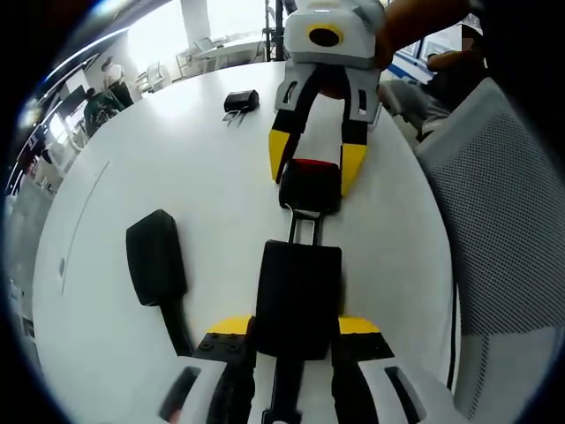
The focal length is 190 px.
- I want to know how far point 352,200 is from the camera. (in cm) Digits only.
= 16.4
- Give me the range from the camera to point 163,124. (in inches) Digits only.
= 10.3
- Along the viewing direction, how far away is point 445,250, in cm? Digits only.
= 13.7
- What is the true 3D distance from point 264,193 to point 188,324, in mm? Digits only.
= 132
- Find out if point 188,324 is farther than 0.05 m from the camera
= yep
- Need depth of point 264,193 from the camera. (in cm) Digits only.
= 16.9
